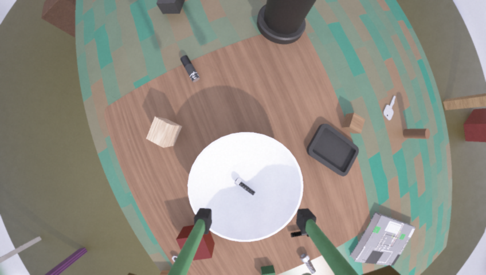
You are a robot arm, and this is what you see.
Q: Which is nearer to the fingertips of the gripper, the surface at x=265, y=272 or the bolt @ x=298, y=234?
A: the bolt @ x=298, y=234
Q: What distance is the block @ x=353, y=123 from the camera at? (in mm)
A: 289 mm
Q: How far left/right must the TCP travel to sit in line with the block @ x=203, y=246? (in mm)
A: 73 mm to the left
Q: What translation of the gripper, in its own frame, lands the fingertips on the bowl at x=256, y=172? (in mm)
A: 13 mm to the right; 3 mm up; 175 mm forward
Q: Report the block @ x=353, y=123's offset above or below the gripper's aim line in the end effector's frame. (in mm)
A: 85 mm up
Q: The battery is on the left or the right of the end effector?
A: left
